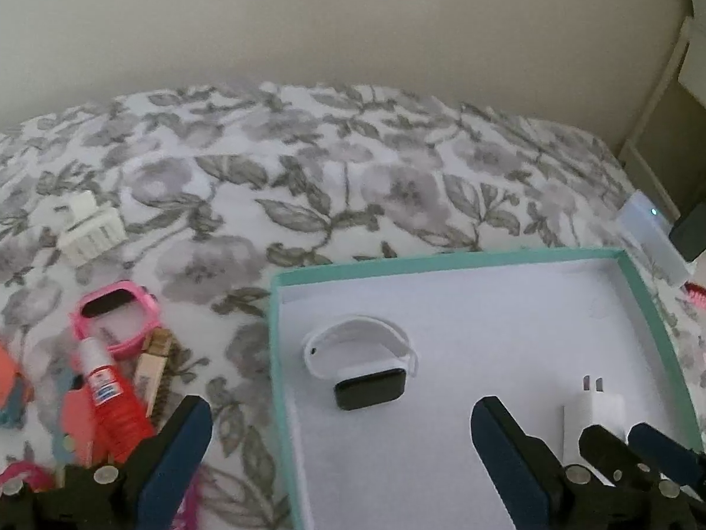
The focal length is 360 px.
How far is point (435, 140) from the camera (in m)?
0.33
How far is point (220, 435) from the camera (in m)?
0.18
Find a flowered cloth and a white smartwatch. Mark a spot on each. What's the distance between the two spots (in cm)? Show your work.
Flowered cloth: at (230, 186), depth ≈ 27.7 cm
White smartwatch: at (375, 380), depth ≈ 17.2 cm
Gap across the image ≈ 17.1 cm
Depth gap = 27.7 − 17.2 = 10.5 cm
Straight-line distance = √(gap across the image² + depth gap²) = √(17.1² + 10.5²) = 20.1 cm
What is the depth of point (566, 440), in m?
0.18
